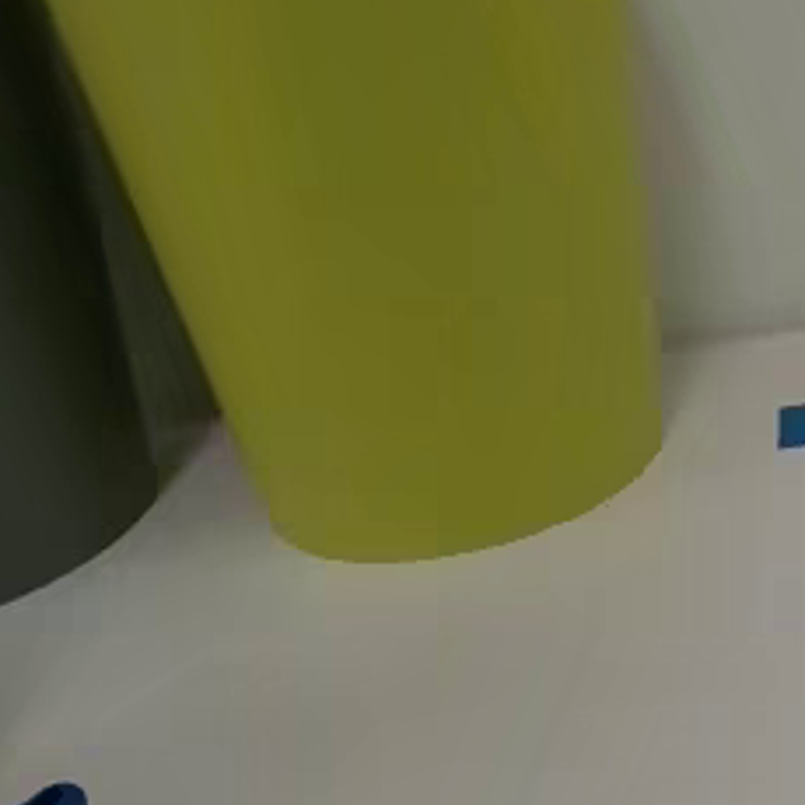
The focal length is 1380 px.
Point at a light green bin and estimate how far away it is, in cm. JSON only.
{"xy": [400, 187], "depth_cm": 41.5}
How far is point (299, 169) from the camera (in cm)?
40.9
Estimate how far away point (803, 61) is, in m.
0.568
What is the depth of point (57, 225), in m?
0.500
